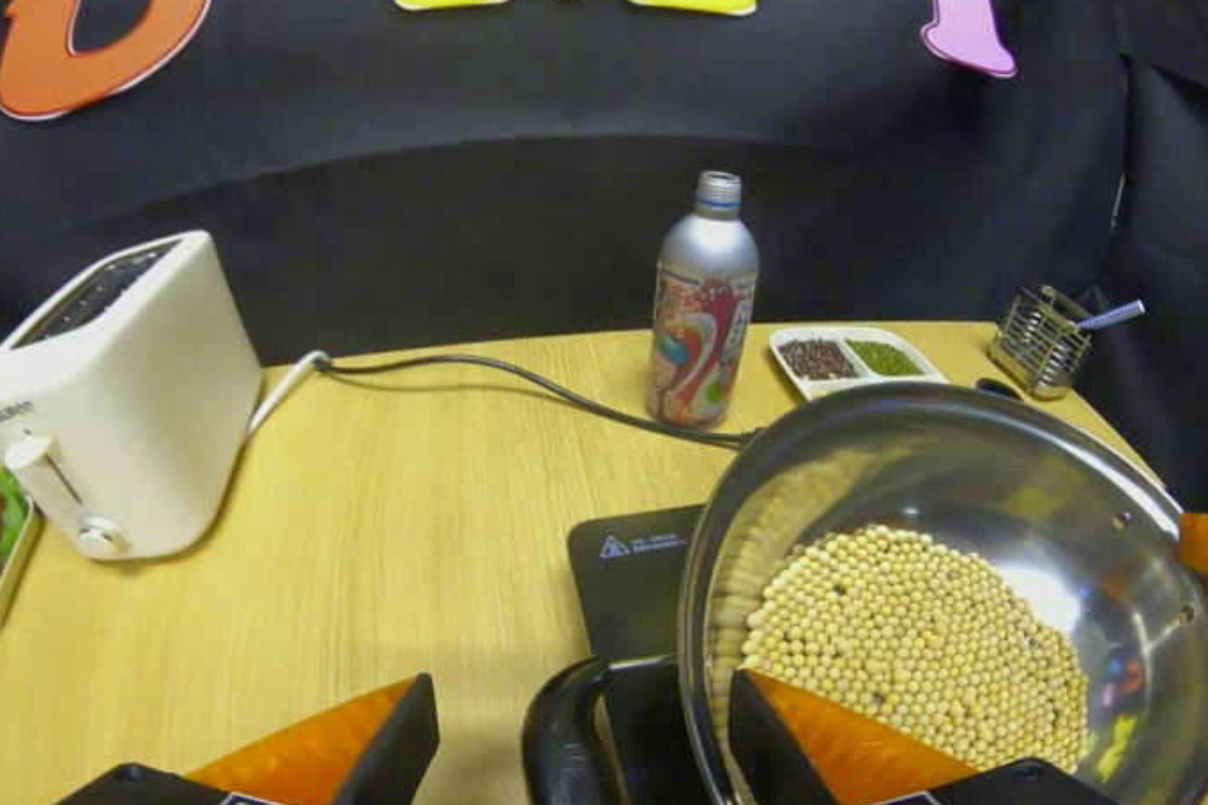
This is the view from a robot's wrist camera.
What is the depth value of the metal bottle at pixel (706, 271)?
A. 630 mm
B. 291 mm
B.
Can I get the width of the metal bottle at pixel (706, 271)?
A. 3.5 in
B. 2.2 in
B.
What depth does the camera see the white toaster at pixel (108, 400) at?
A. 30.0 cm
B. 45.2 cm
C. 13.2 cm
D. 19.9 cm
D.
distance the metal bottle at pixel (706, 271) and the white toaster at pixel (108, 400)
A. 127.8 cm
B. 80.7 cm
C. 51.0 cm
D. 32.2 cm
D.
